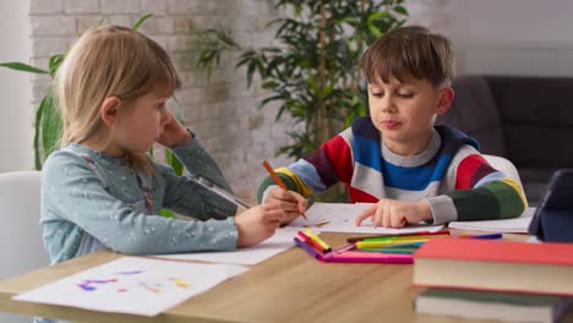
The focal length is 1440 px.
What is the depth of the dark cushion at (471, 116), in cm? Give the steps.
Edges: (482, 77), (482, 152)
Real size across the view ≈ 24.2 cm
Apparent size = 152 - 77 = 75 px
Depth = focal length · real size / apparent size = 1440 · 24.2 / 75 = 464.6 cm
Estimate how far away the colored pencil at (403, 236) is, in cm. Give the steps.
Edges: (346, 240), (449, 231)
Real size across the view ≈ 14.2 cm
Apparent size = √((449 - 346)² + (240 - 231)²) = 103 px
Depth = focal length · real size / apparent size = 1440 · 14.2 / 103 = 198.5 cm
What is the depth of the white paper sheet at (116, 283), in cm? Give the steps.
Edges: (13, 298), (247, 269)
Real size across the view ≈ 28.5 cm
Apparent size = √((247 - 13)² + (298 - 269)²) = 236 px
Depth = focal length · real size / apparent size = 1440 · 28.5 / 236 = 173.9 cm
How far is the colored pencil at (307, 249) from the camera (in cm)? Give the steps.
Edges: (294, 238), (322, 258)
Real size across the view ≈ 4.5 cm
Apparent size = √((322 - 294)² + (258 - 238)²) = 34 px
Depth = focal length · real size / apparent size = 1440 · 4.5 / 34 = 190.6 cm
